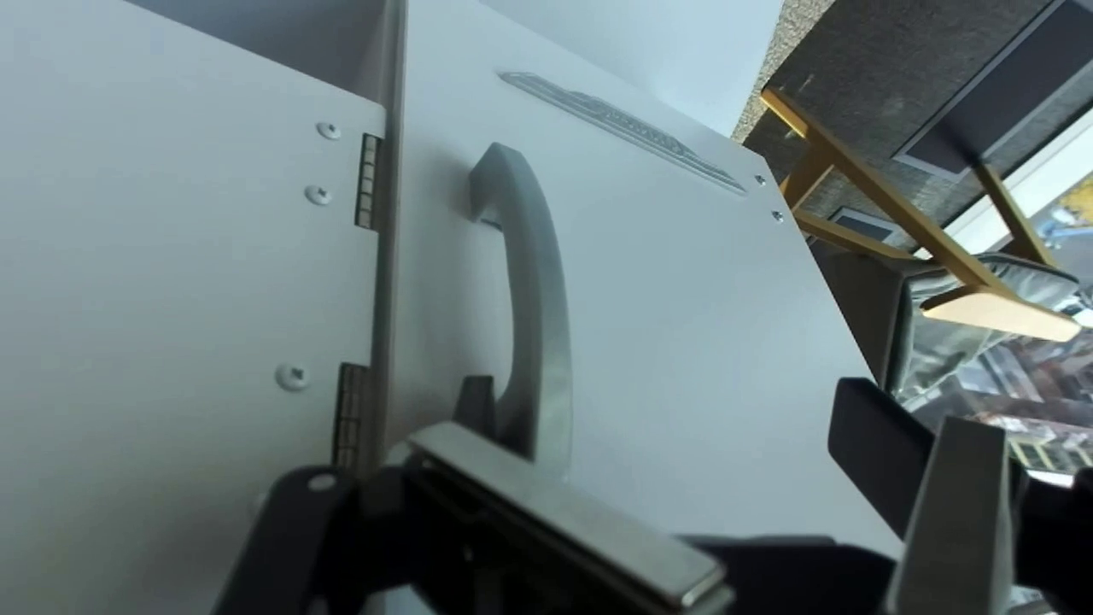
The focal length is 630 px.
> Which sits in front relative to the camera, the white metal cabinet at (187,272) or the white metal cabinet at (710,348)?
the white metal cabinet at (187,272)
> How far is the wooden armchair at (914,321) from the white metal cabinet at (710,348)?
39.4 inches
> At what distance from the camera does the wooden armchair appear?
42.3 inches
